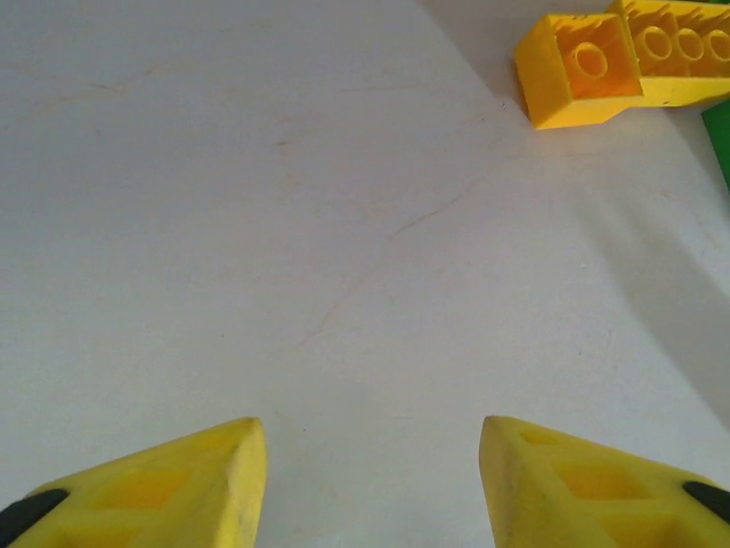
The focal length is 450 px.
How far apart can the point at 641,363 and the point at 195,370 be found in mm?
150

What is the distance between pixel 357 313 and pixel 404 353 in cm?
1.9

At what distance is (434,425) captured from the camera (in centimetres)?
13.5

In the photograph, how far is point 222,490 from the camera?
0.07 m

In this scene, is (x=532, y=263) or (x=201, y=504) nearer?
(x=201, y=504)

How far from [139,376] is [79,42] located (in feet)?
0.31

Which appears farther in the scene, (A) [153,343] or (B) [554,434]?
(A) [153,343]

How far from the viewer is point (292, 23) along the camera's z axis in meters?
0.14

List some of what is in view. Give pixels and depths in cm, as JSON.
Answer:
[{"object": "yellow lego", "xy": [582, 69], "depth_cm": 14.6}]

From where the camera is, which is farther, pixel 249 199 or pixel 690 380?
pixel 690 380

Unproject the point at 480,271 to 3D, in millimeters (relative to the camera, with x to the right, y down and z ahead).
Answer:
(38, -1, 148)

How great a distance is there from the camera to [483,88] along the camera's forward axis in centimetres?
16.0

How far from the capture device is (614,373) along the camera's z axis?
156 mm

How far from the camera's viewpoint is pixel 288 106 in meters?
0.14

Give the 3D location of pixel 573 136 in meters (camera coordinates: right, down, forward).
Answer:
(0.078, -0.052, 0.168)

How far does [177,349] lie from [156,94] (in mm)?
73

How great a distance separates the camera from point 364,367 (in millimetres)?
132

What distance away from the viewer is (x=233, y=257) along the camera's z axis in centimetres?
12.7
